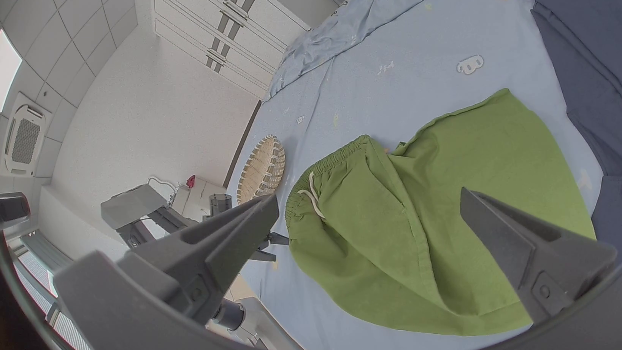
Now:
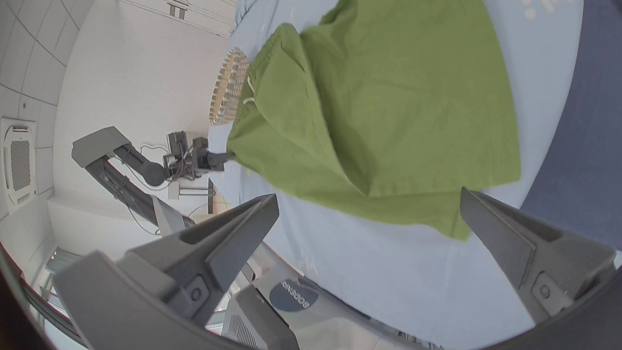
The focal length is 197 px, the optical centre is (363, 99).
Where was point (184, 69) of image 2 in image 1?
[211, 118]
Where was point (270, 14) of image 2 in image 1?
[311, 108]
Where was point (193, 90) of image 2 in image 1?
[215, 139]
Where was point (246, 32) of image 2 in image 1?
[282, 112]
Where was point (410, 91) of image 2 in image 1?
[454, 251]
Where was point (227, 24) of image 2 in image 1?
[260, 87]
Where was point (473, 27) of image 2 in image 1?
hidden
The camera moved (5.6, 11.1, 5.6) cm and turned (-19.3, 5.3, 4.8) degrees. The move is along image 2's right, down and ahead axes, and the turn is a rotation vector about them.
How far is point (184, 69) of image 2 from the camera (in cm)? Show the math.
Same point in image 1: (211, 118)
Lens distortion: too large to triangulate
Depth by eye ≈ 233.8 cm
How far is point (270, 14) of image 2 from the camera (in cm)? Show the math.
Same point in image 1: (311, 108)
Lens distortion: too large to triangulate
Depth by eye ≈ 60.8 cm
